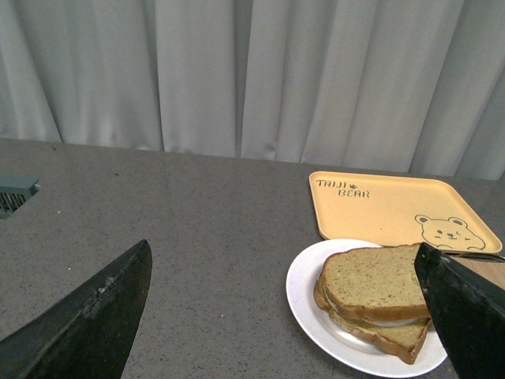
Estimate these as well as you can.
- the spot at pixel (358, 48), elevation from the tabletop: 10 inches.
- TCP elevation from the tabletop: 11 inches.
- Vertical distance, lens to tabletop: 14 inches.
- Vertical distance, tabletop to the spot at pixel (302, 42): 10 inches.
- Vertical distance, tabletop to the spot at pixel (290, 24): 12 inches.
